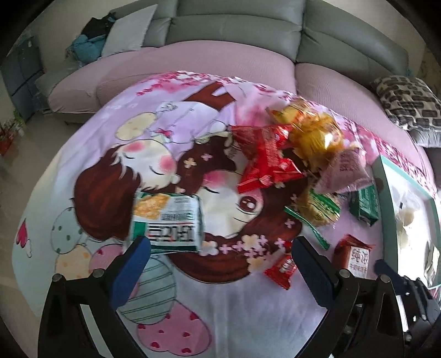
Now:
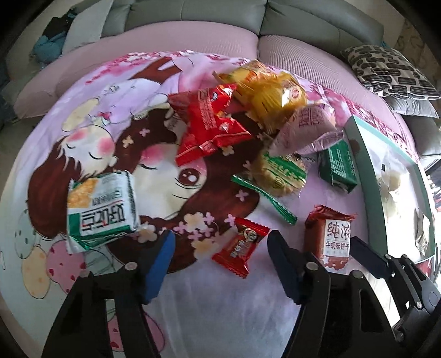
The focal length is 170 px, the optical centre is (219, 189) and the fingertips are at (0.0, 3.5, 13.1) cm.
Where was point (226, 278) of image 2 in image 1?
[272, 289]
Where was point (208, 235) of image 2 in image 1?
[261, 254]
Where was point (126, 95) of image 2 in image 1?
[185, 116]
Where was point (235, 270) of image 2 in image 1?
[280, 283]
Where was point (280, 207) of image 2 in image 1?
[318, 235]
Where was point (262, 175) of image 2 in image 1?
[307, 208]
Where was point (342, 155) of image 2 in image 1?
[369, 194]
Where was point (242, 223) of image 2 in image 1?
[289, 246]
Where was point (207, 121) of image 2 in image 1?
[270, 159]
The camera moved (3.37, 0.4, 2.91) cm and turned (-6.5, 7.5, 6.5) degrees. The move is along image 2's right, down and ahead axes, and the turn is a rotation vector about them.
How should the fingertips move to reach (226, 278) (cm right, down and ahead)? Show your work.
Same point in image 1: (272, 289)
Lens distortion: too large to triangulate
Depth ≈ 11.5 cm
Right of the camera ≈ 0.5 cm
Down from the camera ≈ 6.7 cm
Offset = (right, down, depth) - fingertips = (0.5, 6.7, 11.5) - (0.0, 3.5, 13.1) = (0.5, 3.2, -1.6) cm
If I closed now, would that point be between the fingertips? no
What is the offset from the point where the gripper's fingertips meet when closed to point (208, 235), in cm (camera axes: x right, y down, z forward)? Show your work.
Same point in image 1: (261, 254)
Lens distortion: too large to triangulate
Depth ≈ 12.9 cm
Right of the camera = (x - centre x) · depth / focal length = (208 - 219) · 12.9 / 170 = -0.8 cm
Down from the camera = (y - centre y) · depth / focal length = (235 - 189) · 12.9 / 170 = 3.5 cm
Offset = (right, down, depth) - fingertips = (-0.8, 3.5, 12.9) - (0.0, 3.5, 13.1) = (-0.8, 0.0, -0.2) cm
If I closed now, would that point be between the fingertips? yes
